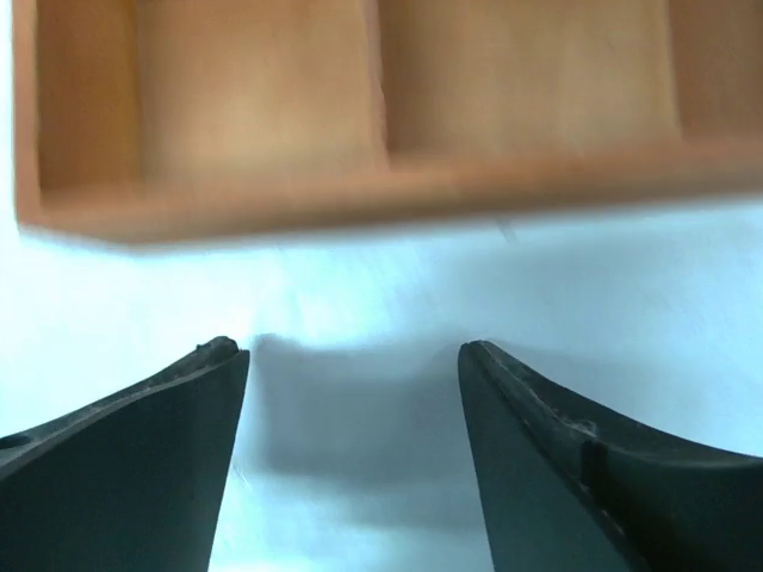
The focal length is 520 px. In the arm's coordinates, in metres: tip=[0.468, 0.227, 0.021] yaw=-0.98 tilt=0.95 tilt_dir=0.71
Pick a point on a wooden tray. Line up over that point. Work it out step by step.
Wooden tray: at (222, 116)
Where the gripper would land: (355, 347)
Error right in the picture ~ -0.044 m
Error up in the picture ~ 0.075 m
Picture right, in the arm's axes = (cos(yaw), sin(yaw)) = (cos(-0.98), sin(-0.98)) = (0.557, -0.830)
Picture up, in the arm's axes = (-sin(yaw), cos(yaw)) = (0.830, 0.557)
Move = error right * picture right + error up * picture up = -0.044 * (0.557, -0.830) + 0.075 * (0.830, 0.557) = (0.038, 0.078) m
Goal = tip + move = (0.468, 0.227) + (0.038, 0.078) = (0.506, 0.305) m
Length of the move = sqrt(0.038**2 + 0.078**2) = 0.087 m
Lined up to begin with (within 0.02 m)? 0.087 >= 0.02, so no
